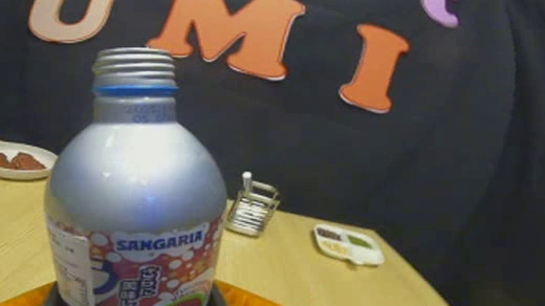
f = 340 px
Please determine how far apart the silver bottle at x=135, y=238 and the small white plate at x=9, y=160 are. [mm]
771 mm
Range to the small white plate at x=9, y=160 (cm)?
61.7 cm
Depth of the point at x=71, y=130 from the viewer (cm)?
85.6 cm
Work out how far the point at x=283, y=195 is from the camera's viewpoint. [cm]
93.2 cm
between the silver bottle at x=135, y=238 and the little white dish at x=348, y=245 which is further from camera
the little white dish
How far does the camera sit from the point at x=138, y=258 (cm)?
9.6 cm
